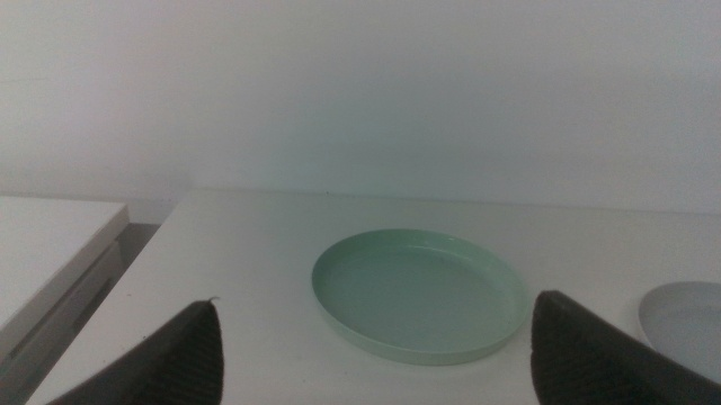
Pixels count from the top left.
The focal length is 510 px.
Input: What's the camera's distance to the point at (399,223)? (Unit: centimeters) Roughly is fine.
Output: It's about 60 cm away.
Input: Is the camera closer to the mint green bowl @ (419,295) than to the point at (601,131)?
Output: Yes.
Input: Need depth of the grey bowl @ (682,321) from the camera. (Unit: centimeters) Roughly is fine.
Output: 45 cm from the camera.
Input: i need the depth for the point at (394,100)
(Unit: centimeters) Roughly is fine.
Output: That's 61 cm.
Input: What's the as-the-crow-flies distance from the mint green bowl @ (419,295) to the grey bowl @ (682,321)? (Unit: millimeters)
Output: About 228 mm apart.
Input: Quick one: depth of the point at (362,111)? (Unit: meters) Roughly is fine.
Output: I'd estimate 0.61 m.
